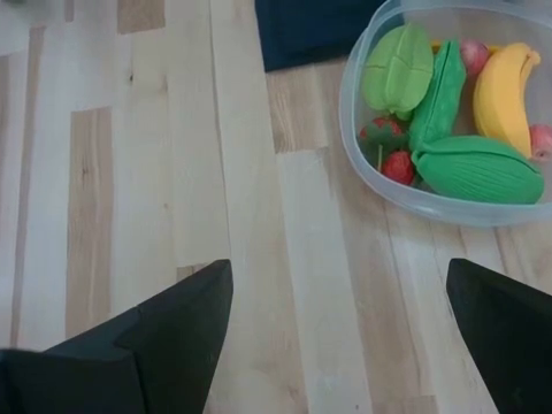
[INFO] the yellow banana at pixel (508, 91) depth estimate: 26 cm
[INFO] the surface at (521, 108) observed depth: 25 cm
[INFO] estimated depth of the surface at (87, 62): 36 cm
